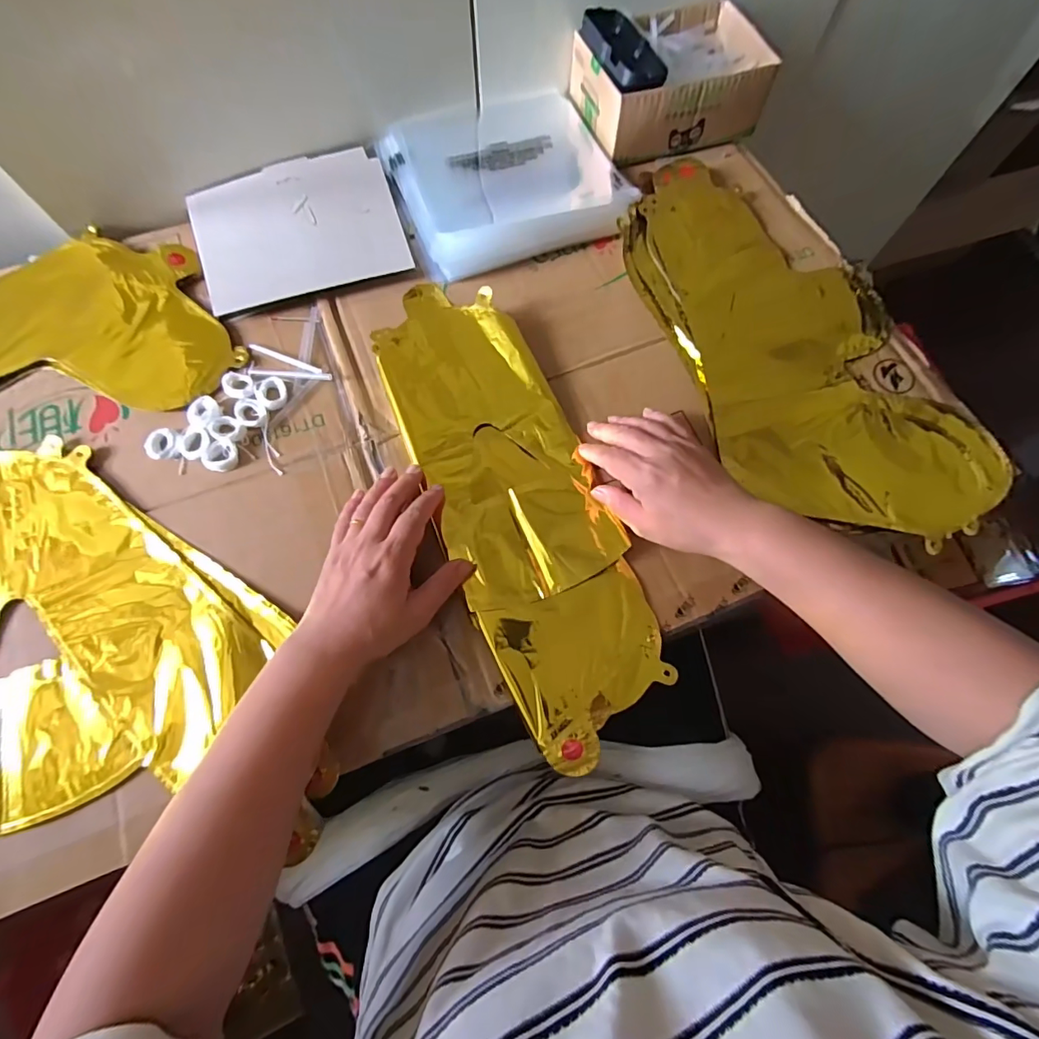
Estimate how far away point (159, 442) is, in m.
0.42
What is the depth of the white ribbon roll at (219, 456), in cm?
41.8
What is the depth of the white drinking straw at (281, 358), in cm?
45.6
